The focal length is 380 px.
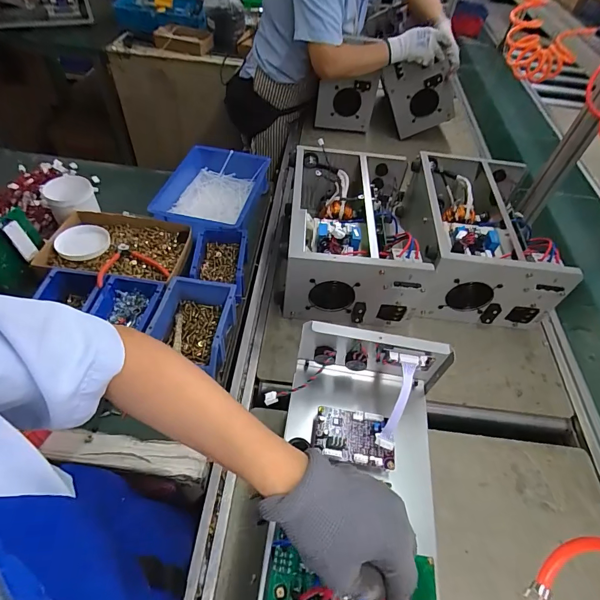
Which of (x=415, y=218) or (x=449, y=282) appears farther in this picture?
(x=415, y=218)

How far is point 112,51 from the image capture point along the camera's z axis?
61.00 inches

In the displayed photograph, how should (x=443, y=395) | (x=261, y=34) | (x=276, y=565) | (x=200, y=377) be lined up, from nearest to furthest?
(x=200, y=377)
(x=276, y=565)
(x=443, y=395)
(x=261, y=34)

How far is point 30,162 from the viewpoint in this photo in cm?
101.8

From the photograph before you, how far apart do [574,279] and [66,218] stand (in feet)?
3.362

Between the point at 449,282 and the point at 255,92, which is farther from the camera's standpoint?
the point at 255,92

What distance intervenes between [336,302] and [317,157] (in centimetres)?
36.5

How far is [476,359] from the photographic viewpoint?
75.8cm

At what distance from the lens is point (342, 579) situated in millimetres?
257

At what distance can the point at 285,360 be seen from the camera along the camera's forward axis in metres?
0.729

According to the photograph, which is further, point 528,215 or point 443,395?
point 528,215

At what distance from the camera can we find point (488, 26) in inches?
77.62

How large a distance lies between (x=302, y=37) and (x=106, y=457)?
3.688ft

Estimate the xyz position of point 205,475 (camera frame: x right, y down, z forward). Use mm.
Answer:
(-143, 265, 568)

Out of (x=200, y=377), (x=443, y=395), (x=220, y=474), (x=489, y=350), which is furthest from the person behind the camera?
(x=489, y=350)

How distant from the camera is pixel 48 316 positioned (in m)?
0.288

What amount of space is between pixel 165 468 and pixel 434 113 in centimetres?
120.4

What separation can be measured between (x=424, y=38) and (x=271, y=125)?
527 millimetres

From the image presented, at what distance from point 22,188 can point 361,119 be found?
978mm

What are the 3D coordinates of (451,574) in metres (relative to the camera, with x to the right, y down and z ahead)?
(0.224, 0.405, 0.554)

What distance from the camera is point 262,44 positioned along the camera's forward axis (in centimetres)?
113.8

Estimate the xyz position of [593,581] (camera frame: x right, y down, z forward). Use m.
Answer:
(0.439, 0.421, 0.561)

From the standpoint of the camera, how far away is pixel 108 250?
2.508 ft
